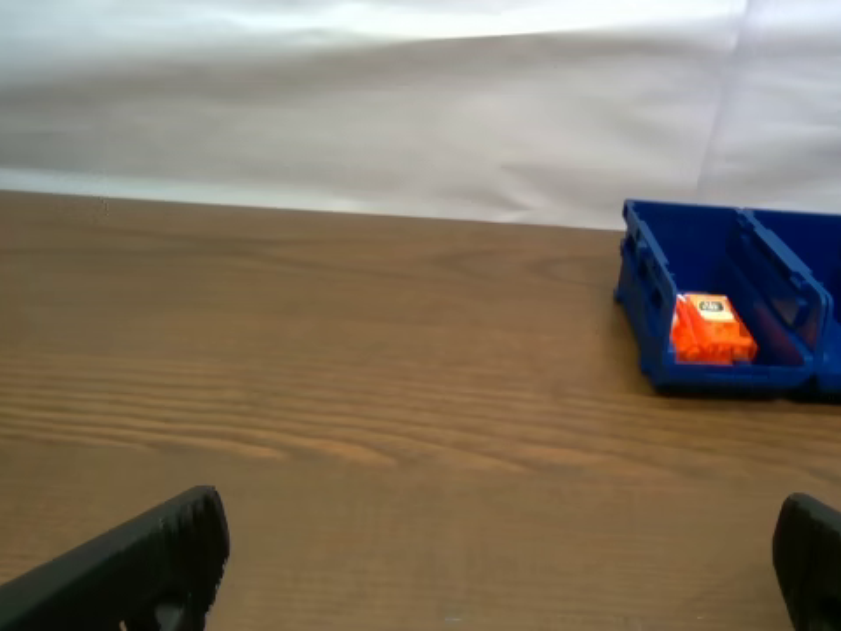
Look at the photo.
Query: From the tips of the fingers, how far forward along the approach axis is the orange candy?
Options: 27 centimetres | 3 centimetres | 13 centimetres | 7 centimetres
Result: 27 centimetres
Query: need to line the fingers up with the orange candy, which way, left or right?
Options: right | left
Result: right
